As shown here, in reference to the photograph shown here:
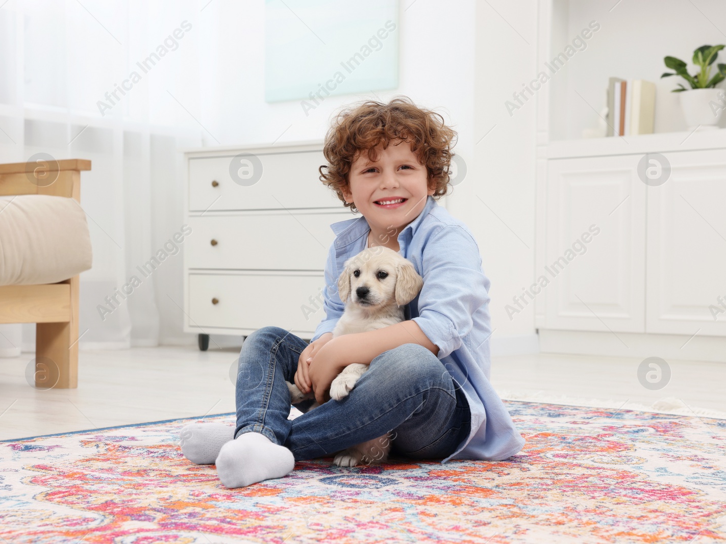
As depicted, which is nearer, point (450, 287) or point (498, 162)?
point (450, 287)

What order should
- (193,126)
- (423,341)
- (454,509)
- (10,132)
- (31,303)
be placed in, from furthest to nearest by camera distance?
(193,126) > (10,132) > (31,303) > (423,341) > (454,509)

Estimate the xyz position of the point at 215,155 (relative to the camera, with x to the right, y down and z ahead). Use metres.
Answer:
(-0.65, -0.51, 3.57)

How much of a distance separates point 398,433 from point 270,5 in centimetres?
321

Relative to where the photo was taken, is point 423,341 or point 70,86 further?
point 70,86

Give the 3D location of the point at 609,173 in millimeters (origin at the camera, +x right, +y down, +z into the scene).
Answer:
(1093, -439, 3614)

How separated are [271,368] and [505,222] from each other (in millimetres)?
2400

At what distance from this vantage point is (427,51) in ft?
11.6

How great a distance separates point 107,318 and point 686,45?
2988 mm

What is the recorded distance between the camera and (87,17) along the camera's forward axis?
3.56 metres

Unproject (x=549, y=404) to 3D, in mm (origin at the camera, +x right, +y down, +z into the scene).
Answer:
(494, 350, 2158)

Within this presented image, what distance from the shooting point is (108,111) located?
3660 millimetres

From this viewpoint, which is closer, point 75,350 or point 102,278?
point 75,350

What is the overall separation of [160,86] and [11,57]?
0.86 metres

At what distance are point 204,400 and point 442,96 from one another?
1878 millimetres

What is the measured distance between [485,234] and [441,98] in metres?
0.61

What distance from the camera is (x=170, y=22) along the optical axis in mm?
3943

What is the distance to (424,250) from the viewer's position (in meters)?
1.35

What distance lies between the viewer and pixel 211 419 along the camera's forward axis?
1.80 metres

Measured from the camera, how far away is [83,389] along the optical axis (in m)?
2.33

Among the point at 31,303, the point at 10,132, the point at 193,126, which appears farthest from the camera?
the point at 193,126

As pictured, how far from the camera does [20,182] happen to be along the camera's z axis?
2.47 meters

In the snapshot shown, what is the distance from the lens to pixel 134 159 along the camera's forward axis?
3.82m
